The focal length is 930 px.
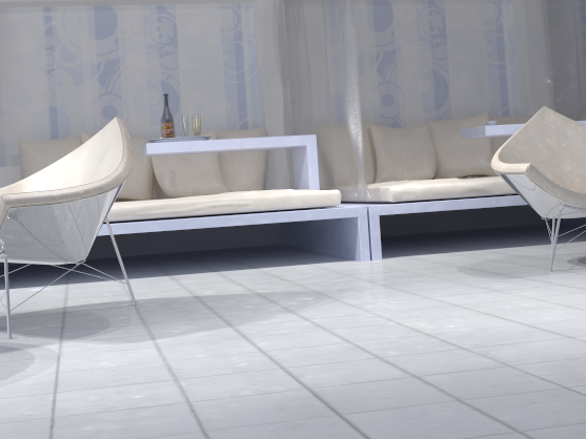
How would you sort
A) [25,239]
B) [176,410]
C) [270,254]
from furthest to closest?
[270,254]
[25,239]
[176,410]

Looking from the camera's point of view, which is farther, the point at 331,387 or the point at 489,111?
the point at 489,111

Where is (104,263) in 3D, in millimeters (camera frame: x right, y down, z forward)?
(-1257, 289, 6247)

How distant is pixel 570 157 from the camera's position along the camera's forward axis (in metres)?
4.58

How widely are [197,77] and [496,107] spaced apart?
8.14ft

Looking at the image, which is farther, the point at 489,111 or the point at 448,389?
the point at 489,111

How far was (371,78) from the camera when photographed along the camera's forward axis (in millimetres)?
7422

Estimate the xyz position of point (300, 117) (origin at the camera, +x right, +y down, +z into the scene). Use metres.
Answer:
(0.05, -0.71, 6.39)

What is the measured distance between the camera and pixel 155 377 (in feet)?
7.44

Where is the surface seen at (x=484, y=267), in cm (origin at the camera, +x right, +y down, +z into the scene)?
(89, 22, 439)

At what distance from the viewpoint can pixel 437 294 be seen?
3.50 m

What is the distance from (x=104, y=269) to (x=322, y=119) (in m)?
1.65

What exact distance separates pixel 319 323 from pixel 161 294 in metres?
1.31

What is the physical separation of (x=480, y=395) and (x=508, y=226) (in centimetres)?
578

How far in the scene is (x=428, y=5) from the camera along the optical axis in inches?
296

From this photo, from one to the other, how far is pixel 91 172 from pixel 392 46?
4.30 meters

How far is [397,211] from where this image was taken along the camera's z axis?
203 inches

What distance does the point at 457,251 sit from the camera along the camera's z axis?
5.38m

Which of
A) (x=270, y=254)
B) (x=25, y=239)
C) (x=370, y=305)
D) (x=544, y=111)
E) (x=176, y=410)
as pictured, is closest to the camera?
(x=176, y=410)

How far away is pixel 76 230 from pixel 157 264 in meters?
2.65

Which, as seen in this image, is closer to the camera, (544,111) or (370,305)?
(370,305)

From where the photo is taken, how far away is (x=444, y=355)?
2.32m

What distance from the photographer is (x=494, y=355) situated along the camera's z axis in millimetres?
2278
